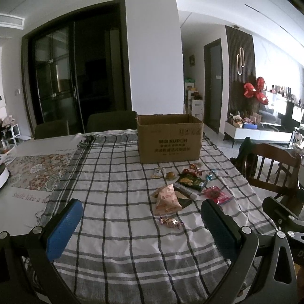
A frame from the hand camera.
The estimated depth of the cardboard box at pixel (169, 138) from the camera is 49.8 centimetres.
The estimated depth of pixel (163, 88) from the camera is 152.9 centimetres.
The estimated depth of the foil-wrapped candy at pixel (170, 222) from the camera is 29.3 centimetres.
